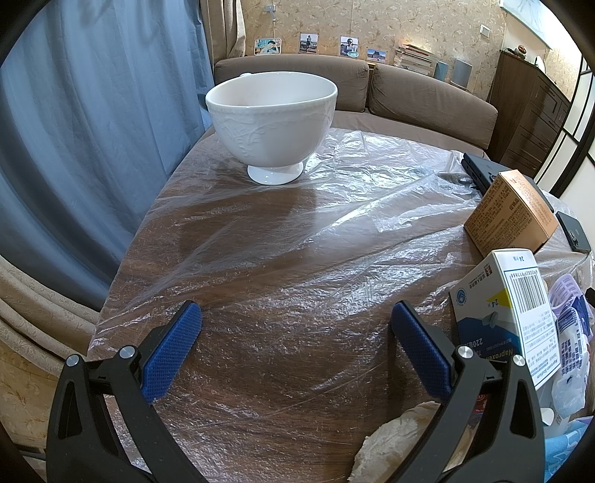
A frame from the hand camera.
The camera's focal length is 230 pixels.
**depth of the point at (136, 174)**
686 mm

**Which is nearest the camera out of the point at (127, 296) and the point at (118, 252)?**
the point at (127, 296)

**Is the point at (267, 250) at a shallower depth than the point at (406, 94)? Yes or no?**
yes

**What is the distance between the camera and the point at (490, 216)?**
117 mm

